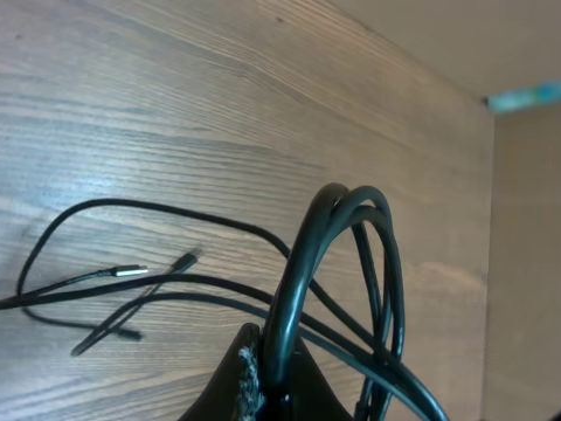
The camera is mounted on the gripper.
From where this photo was taken, how far away is the spot at pixel (178, 133) in mm? A rough figure will do.
Answer:
437
Depth ordering question: the spot at pixel (428, 146) in front of the spot at pixel (112, 404) relative to the camera?
Answer:
no
Would you say the spot at pixel (187, 301) sits under 700 mm away from the camera?
Answer:
yes
How much distance lies between the spot at pixel (178, 133) and the spot at pixel (323, 62), point to point in mm? A rough figure will do.
Answer:
264
